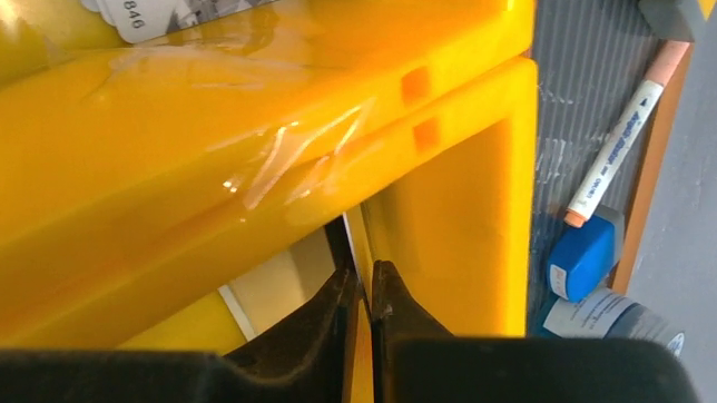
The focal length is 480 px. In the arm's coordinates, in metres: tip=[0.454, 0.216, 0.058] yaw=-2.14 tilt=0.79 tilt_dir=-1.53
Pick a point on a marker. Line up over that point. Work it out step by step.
Marker: at (615, 148)
Spot straight below the gripper: (309, 232)
Gap right in the picture: about 0.188 m
Gap up in the picture: about -0.006 m (as if seen from straight overhead; perspective puts the point's pixel above the landing spot)
Picture right, in the arm's axes = (cos(yaw), sin(yaw)) = (cos(-2.14), sin(-2.14)) = (-0.539, -0.842)
Picture up, in the arm's axes = (-sin(yaw), cos(yaw)) = (0.842, -0.539)
Move = gap right * picture right + gap up * picture up = 0.188 * (-0.539, -0.842) + (-0.006) * (0.842, -0.539) = (-0.106, -0.155) m
Target = tip + move = (0.454, 0.216) + (-0.106, -0.155) = (0.348, 0.061) m
Distance to move = sqrt((-0.106)^2 + (-0.155)^2) = 0.188 m
Lined up before the move (within 0.02 m)? 0.188 >= 0.02, so no
